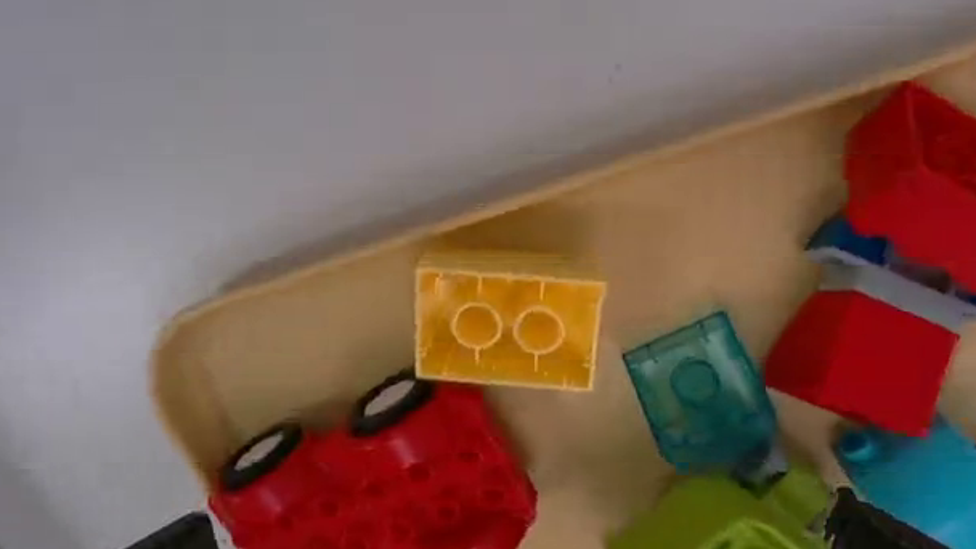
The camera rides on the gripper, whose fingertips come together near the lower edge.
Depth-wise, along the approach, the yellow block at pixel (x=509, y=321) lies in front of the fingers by 3.1 inches.
